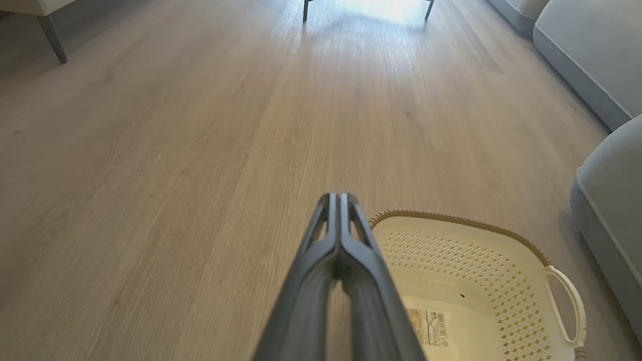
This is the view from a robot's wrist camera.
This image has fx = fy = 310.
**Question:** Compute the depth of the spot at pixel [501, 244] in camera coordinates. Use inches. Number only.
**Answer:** 18.9

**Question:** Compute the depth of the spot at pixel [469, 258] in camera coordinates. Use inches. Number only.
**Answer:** 20.5

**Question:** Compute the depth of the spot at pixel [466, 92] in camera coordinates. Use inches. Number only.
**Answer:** 41.7

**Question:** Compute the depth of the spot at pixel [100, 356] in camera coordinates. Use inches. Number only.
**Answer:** 18.2

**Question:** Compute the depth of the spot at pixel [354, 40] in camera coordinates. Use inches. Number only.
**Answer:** 48.3

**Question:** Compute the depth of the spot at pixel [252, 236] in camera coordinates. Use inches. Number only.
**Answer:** 23.8

